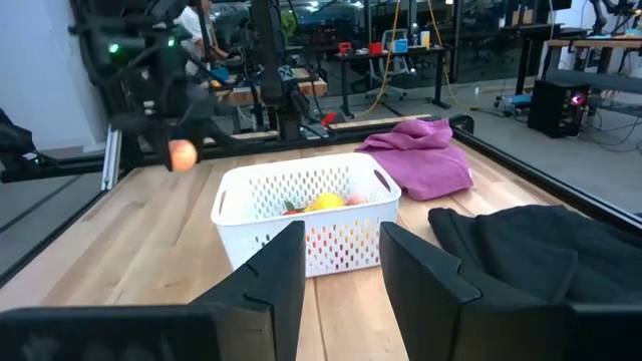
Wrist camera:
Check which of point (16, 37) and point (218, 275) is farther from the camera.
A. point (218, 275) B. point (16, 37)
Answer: B
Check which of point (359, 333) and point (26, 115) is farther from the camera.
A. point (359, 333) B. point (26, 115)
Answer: B
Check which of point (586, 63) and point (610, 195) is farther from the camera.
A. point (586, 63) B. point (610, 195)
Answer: A
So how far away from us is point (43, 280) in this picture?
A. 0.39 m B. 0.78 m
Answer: A
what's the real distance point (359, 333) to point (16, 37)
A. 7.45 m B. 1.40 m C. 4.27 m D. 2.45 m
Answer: C
